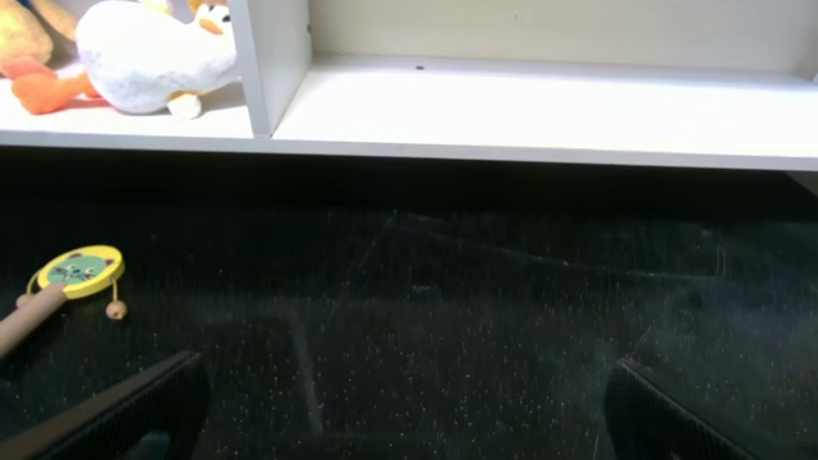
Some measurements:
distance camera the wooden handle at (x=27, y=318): Approx. 10.1 inches
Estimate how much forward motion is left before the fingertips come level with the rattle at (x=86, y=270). Approx. 6.6 inches
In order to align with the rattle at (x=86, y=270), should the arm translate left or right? Left
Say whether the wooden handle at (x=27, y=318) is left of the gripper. Yes
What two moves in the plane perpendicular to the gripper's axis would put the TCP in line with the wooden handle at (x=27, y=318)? Left: 9.3 inches / down: 3.7 inches
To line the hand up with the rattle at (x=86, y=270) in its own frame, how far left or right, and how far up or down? Left: 9.1 inches / down: 3.5 inches
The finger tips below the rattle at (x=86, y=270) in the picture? Yes
